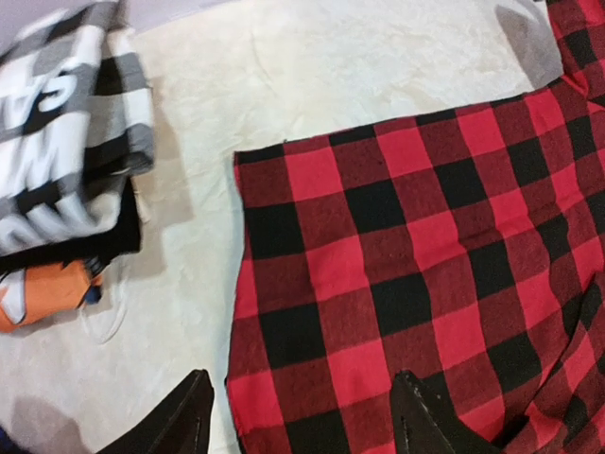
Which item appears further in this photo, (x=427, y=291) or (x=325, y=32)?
(x=325, y=32)

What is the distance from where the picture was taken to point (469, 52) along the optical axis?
0.29m

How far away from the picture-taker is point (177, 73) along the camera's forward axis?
0.953 ft

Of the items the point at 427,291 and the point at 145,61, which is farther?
the point at 145,61

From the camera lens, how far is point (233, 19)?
314 millimetres

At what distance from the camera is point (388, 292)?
0.21 metres

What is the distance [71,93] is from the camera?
13.6 cm

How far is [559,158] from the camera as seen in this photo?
0.804 feet

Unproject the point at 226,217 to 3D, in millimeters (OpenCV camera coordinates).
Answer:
(-57, -4, 243)

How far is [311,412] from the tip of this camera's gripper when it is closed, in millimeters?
124

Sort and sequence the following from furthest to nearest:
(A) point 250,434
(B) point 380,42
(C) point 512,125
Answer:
(B) point 380,42 > (C) point 512,125 > (A) point 250,434

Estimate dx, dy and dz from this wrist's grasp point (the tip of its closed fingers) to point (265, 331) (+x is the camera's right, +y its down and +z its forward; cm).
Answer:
(-2.4, 2.0, 11.2)

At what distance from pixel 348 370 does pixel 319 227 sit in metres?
0.10

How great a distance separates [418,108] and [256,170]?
0.518ft

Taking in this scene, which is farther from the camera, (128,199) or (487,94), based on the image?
(487,94)

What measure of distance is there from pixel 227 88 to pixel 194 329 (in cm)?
21.4

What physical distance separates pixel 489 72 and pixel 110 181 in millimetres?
368

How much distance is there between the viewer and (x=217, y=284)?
228 mm

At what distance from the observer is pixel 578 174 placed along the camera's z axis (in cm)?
23.9

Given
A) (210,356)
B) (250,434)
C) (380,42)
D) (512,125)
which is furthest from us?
(380,42)

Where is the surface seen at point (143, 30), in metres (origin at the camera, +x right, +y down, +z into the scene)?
(-0.196, -0.238, 0.319)

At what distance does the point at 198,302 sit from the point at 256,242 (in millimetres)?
63

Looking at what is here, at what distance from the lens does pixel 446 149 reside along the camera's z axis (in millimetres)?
252

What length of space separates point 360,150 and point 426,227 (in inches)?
3.17

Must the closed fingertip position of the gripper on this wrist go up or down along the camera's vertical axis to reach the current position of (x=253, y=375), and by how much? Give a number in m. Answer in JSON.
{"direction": "down", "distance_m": 0.050}

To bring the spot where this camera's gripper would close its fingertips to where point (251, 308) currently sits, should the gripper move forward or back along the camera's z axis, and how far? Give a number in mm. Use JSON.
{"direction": "forward", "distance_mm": 115}

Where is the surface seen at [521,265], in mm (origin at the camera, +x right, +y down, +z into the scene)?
(180, 35, 218)
